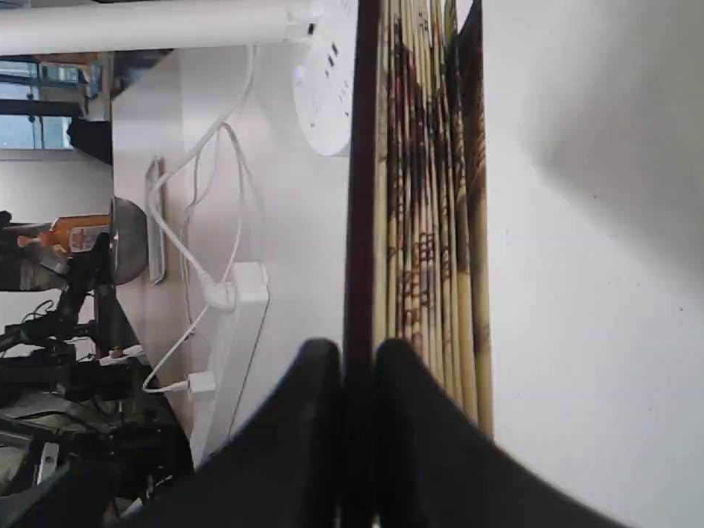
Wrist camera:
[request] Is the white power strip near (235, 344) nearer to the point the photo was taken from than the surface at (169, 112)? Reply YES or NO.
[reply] YES
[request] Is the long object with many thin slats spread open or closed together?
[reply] Closed together
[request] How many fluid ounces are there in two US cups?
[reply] 16 fluid ounces
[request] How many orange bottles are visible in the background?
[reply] One bottle
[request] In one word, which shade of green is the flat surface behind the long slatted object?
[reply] White
